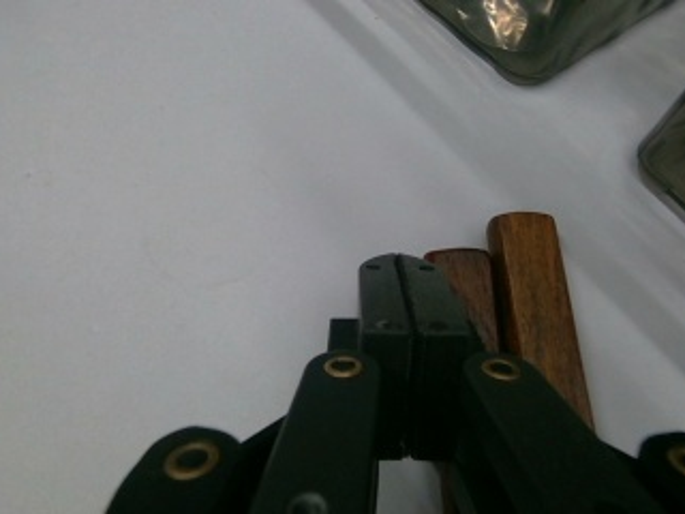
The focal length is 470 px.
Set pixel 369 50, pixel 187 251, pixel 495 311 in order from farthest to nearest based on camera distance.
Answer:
pixel 369 50, pixel 187 251, pixel 495 311

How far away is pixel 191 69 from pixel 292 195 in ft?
0.200

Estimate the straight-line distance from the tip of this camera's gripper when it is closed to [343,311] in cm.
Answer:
1.2

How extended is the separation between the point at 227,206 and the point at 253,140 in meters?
0.023

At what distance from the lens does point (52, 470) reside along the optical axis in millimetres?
102

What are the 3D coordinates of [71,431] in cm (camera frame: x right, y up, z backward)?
(-6.1, -3.9, -10.5)

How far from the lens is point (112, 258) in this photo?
12.4cm

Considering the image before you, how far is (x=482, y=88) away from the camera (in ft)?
0.461

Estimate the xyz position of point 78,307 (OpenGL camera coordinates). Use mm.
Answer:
(-67, -13, -118)

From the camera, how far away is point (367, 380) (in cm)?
6.6

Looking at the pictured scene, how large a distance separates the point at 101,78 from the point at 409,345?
140 millimetres

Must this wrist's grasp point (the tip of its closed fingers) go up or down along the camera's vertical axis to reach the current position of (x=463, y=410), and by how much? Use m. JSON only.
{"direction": "down", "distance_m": 0.017}

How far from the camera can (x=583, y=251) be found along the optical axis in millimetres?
117

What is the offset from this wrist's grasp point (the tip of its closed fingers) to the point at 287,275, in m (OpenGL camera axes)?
(-0.024, 0.002, -0.006)

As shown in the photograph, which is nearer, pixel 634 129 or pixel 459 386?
pixel 459 386

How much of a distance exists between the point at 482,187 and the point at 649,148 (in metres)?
0.043

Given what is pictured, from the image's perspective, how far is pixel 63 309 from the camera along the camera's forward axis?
118mm

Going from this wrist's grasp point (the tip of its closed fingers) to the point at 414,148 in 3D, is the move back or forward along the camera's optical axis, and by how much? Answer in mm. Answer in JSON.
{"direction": "forward", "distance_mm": 21}

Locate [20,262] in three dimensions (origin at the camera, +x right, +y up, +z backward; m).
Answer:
(-0.086, -0.001, -0.125)

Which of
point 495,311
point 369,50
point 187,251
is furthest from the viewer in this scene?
point 369,50

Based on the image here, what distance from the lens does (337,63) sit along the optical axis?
5.85 inches

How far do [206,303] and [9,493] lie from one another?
5.7 cm

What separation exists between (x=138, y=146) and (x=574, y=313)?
12.9 cm

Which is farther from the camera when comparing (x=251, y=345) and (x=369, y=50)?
(x=369, y=50)

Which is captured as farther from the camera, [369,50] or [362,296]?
[369,50]

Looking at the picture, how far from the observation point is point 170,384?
0.108 meters

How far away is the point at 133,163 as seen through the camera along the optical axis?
13.7 cm
